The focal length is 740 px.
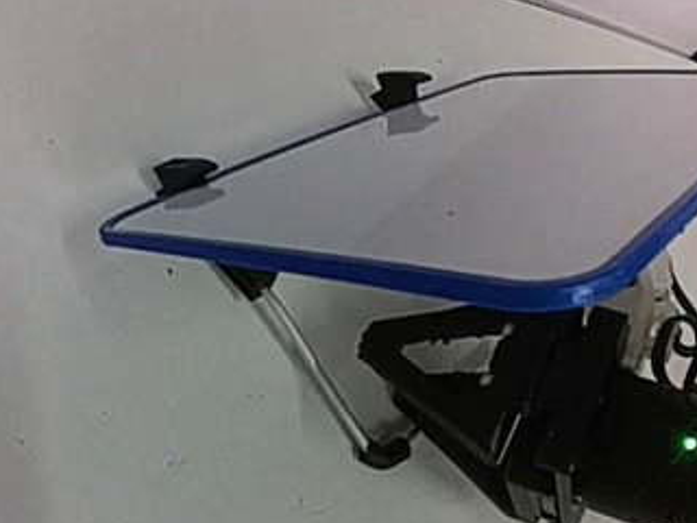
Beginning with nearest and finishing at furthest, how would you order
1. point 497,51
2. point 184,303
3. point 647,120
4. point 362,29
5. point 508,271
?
point 508,271
point 647,120
point 184,303
point 362,29
point 497,51

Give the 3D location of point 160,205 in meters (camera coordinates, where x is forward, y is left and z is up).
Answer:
(0.319, 0.082, 0.025)

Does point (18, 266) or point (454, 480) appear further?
point (454, 480)

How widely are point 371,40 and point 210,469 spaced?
307 millimetres

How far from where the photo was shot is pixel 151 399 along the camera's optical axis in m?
0.293

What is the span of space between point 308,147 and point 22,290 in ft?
0.504

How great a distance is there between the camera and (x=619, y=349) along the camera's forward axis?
0.854ft

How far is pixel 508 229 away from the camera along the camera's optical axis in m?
0.207

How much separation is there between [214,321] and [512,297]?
0.598ft

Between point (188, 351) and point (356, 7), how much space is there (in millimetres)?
286

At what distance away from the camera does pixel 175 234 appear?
0.896 ft

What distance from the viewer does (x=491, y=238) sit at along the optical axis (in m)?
0.203

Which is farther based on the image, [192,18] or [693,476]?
[192,18]

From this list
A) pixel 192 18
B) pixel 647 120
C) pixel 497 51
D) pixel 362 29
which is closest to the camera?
pixel 647 120

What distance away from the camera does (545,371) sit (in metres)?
0.259

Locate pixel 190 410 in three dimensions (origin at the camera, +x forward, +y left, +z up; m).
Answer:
(0.300, 0.066, -0.062)

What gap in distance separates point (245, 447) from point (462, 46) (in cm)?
35.2

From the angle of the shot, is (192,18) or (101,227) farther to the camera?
(192,18)

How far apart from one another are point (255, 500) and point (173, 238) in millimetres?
113

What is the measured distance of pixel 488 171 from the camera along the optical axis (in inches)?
10.42

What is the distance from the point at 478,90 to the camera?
0.433 metres

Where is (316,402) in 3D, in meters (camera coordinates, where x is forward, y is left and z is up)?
(0.332, 0.014, -0.063)

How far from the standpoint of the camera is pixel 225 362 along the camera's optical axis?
318 millimetres
